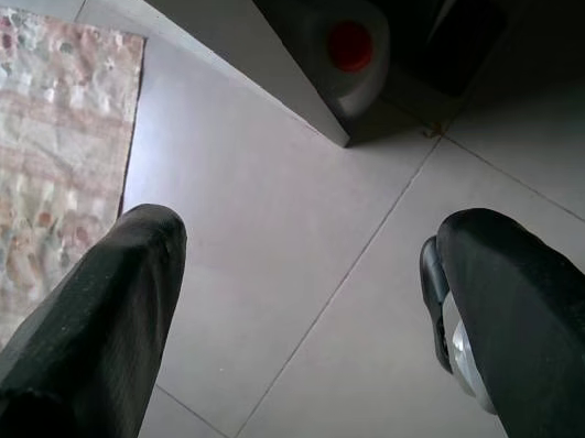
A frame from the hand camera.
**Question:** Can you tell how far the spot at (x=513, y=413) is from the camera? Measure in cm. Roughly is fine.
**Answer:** The spot at (x=513, y=413) sits about 8 cm away.

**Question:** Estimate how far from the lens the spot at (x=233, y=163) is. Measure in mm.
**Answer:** 672 mm or so.

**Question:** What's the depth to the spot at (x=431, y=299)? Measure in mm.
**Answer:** Depth: 620 mm.

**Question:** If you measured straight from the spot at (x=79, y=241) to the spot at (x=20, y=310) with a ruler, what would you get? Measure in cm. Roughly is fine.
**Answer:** Just about 18 cm.

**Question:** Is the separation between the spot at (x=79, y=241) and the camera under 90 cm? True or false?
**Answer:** True

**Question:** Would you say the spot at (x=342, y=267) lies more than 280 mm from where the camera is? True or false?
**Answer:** True

